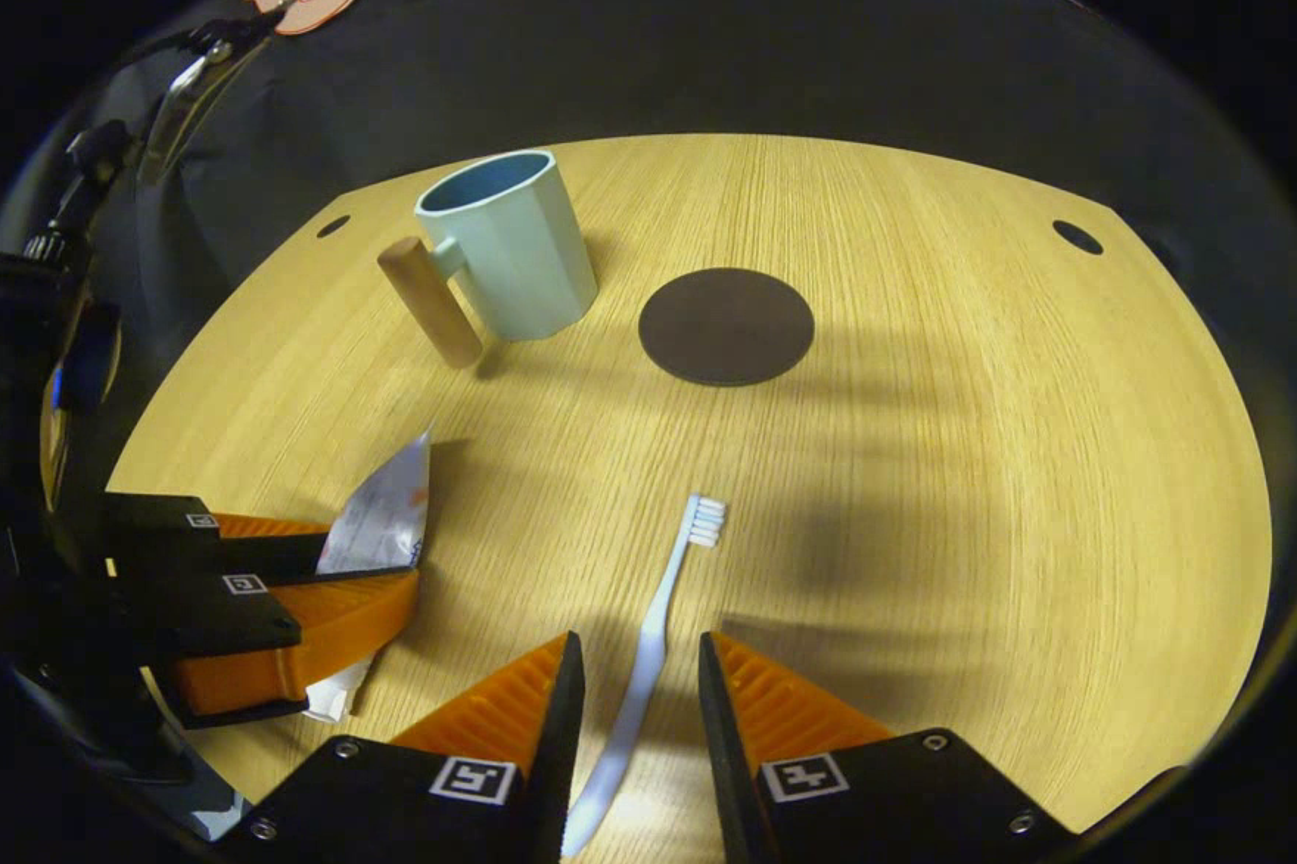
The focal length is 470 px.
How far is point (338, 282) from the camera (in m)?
0.368
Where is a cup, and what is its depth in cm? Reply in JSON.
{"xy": [493, 211], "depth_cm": 17.4}
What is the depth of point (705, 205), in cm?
30.2
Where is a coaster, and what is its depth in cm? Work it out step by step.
Position in the image: (722, 319)
Edges: (638, 327), (814, 327)
Span in pixels = 814 - 638 = 176 px
Actual span ≈ 9.0 cm
Depth = focal length × actual span / span in pixels = 470 × 9.0 / 176 = 24.0 cm
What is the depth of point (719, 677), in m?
0.112
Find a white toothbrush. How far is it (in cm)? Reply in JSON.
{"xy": [703, 518], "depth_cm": 17.6}
